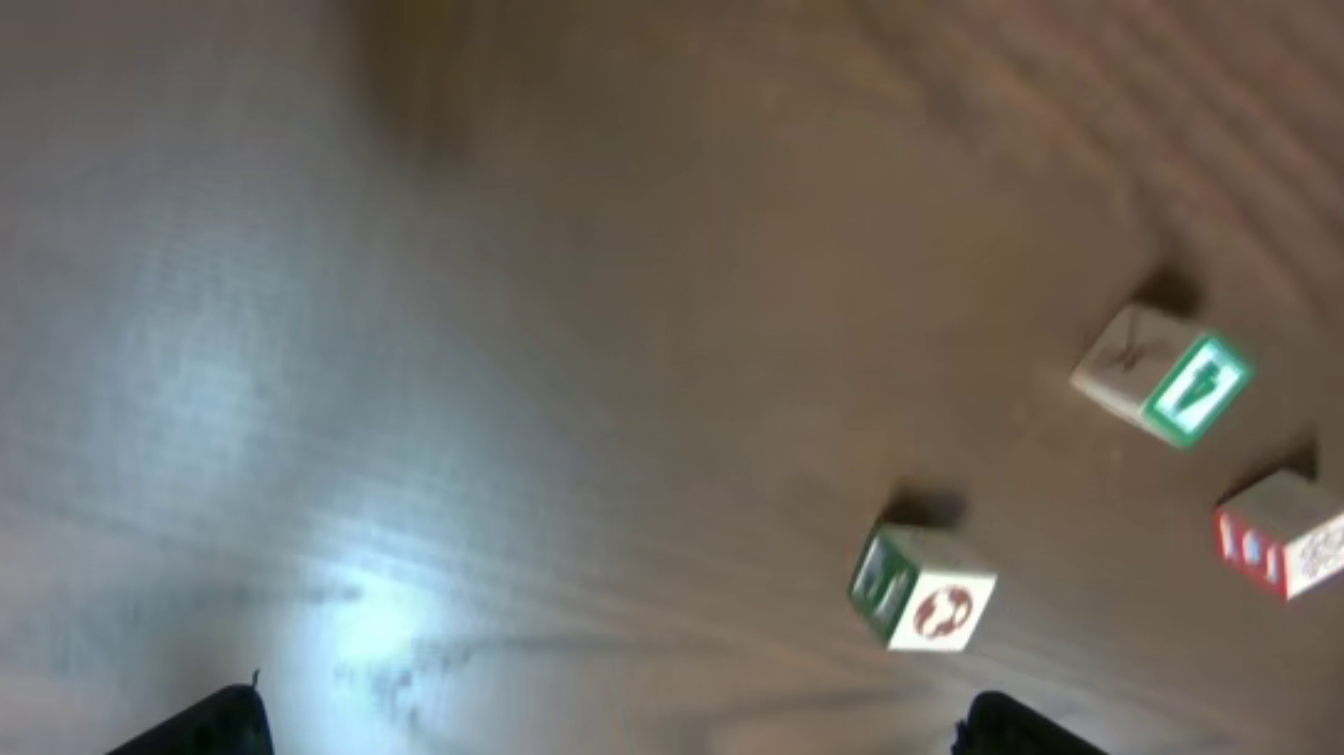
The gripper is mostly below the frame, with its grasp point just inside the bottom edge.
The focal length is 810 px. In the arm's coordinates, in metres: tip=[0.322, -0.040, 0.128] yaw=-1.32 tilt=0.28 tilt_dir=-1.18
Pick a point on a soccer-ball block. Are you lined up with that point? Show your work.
Soccer-ball block: pixel (924, 582)
Going straight down, the gripper lands at: (473, 370)
Gap right in the image ≈ 0.131 m
Gap up in the image ≈ -0.069 m
Image right, in the arm's axes = (cos(yaw), sin(yaw)) = (cos(-1.32), sin(-1.32)) = (0.248, -0.969)
Image up, in the arm's axes = (-sin(yaw), cos(yaw)) = (0.969, 0.248)
Move = gap right · image right + gap up · image up = 0.131 · (0.248, -0.969) + (-0.069) · (0.969, 0.248) = (-0.034, -0.144) m
Goal = tip + move = (0.322, -0.040) + (-0.034, -0.144) = (0.288, -0.184) m
Distance to move = √((-0.034)² + (-0.144)²) = 0.148 m
Lined up (within 0.02 m)? 0.148 ≥ 0.02, so no
